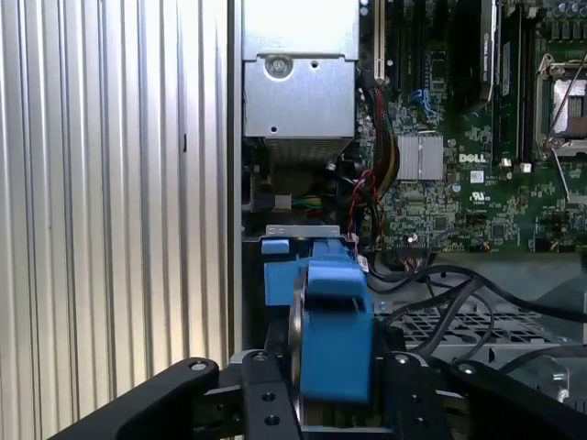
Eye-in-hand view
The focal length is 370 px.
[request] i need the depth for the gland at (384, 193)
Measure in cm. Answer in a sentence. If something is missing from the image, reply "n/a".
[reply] n/a
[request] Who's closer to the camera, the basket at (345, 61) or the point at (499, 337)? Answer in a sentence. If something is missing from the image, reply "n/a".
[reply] n/a
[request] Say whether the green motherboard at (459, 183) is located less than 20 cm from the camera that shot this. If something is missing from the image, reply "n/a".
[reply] no
